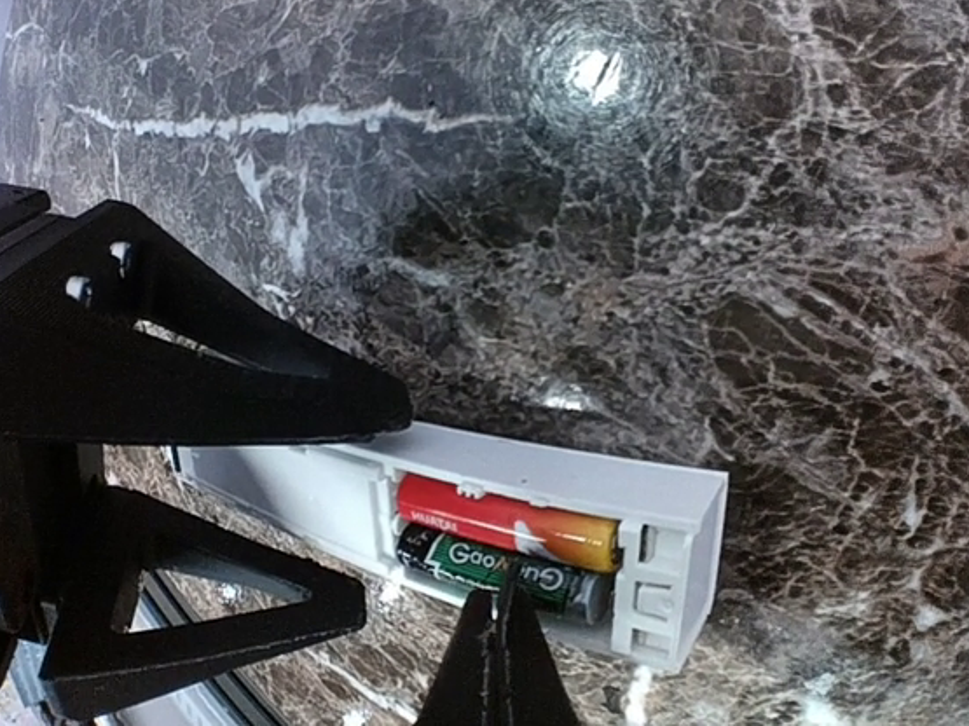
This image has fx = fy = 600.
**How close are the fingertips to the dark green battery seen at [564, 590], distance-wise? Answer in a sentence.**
It's 13 millimetres.

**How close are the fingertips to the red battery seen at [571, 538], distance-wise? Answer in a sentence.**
It's 21 millimetres.

